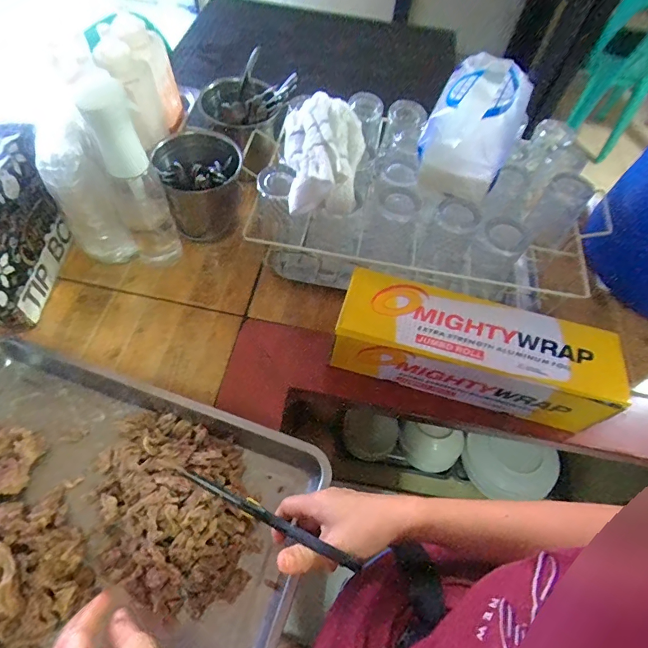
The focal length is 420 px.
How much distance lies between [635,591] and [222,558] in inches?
15.86

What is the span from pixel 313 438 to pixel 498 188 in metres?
0.79

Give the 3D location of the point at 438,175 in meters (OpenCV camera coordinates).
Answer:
(0.157, -0.203, 0.580)

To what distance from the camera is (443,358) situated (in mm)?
522

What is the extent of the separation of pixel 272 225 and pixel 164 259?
0.645 ft

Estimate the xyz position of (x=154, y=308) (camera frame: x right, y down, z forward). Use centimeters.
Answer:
(-26.0, -2.4, 64.9)

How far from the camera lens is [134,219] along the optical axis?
611 mm

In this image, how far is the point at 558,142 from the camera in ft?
2.33

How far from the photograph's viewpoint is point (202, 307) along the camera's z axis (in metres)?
0.66

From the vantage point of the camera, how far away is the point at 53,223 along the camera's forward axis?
634 millimetres

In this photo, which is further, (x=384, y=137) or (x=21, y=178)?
(x=384, y=137)

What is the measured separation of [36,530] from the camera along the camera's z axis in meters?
0.45

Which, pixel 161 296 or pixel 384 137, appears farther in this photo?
pixel 384 137

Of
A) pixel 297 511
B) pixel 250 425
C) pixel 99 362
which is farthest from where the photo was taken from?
pixel 99 362

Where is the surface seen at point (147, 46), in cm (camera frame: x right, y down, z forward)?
(-28.1, -44.3, 67.5)

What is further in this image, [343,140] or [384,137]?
[384,137]

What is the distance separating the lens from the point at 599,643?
0.646 ft

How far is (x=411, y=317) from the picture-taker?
0.54 m

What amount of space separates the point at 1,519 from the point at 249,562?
0.26 meters

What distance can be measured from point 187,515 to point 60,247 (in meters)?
0.45

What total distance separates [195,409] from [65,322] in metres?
0.25

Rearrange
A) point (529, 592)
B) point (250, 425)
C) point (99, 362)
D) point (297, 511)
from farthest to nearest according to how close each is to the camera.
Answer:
1. point (99, 362)
2. point (250, 425)
3. point (297, 511)
4. point (529, 592)

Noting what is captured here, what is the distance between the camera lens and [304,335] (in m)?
0.66
